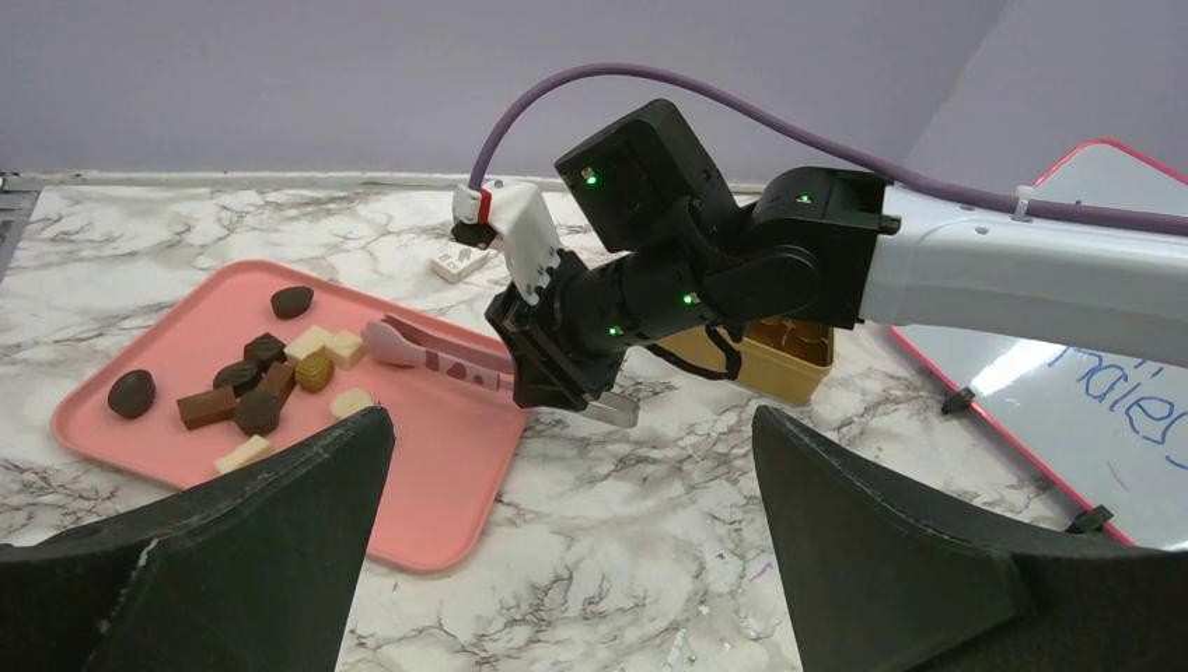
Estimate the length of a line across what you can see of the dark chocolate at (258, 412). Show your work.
True size ≈ 3.1 cm
Edges: (248, 434), (268, 394)
Apparent size = sqrt((268 - 248)^2 + (434 - 394)^2) = 45 px
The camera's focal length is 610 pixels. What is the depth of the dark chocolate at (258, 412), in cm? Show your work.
Depth = focal length * true size / apparent size = 610 * 3.1 / 45 = 42.0 cm
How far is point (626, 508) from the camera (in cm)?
48.2
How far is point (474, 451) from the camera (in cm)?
48.3
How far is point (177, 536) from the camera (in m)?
0.07
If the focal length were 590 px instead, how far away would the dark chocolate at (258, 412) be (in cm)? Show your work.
Depth = focal length * true size / apparent size = 590 * 3.1 / 45 = 40.6 cm
